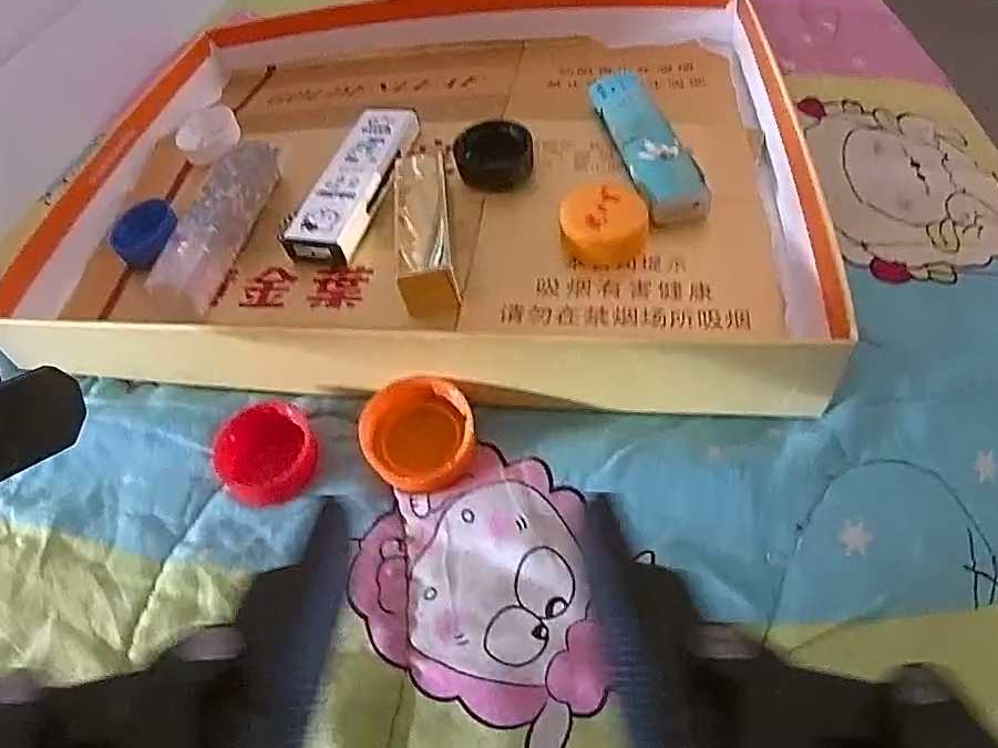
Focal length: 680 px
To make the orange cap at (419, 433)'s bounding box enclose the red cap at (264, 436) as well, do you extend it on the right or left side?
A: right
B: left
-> B
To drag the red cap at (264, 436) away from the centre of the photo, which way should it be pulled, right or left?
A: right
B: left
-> B
